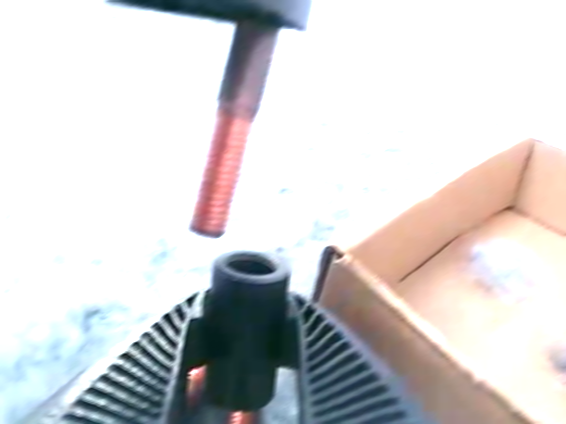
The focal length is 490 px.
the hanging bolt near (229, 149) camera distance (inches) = 4.2
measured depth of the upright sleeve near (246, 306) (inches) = 4.3
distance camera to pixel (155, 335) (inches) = 4.0
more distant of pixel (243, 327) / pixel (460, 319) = pixel (460, 319)
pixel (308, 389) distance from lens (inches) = 3.5
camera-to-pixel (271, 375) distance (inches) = 4.6
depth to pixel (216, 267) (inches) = 4.5
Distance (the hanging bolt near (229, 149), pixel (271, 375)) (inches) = 2.2
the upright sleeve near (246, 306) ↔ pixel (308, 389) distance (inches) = 1.0
